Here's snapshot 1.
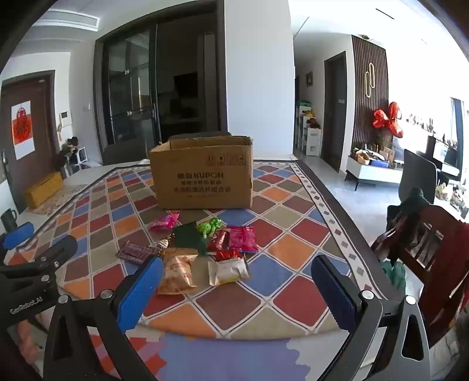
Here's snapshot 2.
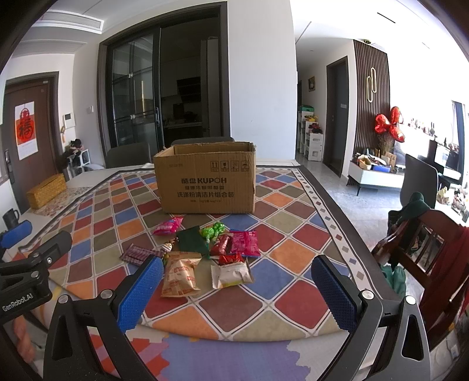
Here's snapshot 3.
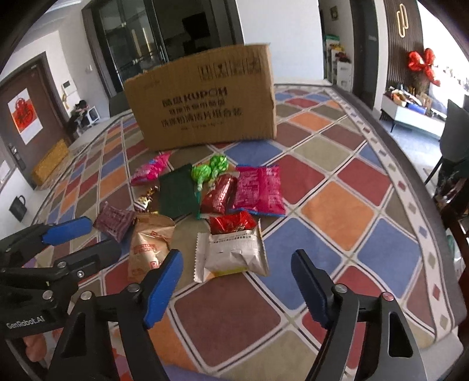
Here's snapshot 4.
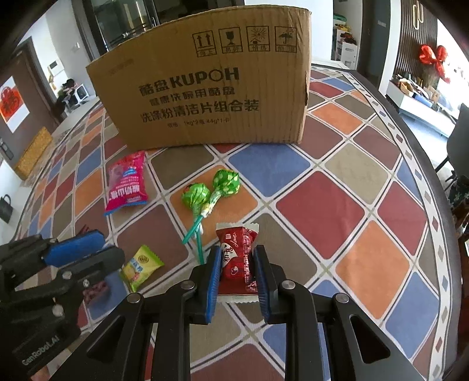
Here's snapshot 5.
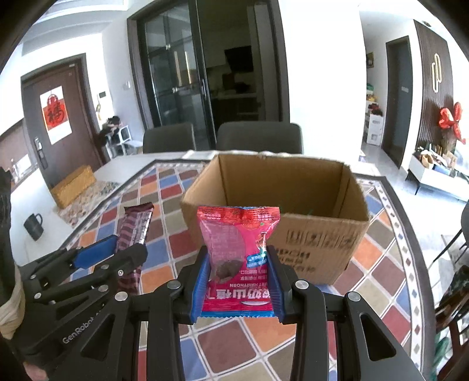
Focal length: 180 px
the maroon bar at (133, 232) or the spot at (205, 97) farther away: The spot at (205, 97)
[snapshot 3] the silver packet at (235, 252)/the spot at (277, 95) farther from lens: The spot at (277, 95)
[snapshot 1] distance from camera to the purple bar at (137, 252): 28 cm
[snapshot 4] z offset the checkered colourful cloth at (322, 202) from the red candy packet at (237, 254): 4 cm
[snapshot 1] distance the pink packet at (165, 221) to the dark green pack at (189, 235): 6 cm
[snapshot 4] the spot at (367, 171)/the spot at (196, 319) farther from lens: The spot at (367, 171)
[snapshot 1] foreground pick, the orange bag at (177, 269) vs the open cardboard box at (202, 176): The orange bag
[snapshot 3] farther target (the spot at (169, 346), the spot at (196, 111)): The spot at (196, 111)
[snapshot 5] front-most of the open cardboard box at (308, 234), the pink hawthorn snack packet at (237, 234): The pink hawthorn snack packet
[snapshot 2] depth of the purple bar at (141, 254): 29 cm
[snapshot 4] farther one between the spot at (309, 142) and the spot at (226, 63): The spot at (309, 142)
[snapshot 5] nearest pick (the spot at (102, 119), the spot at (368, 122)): The spot at (102, 119)
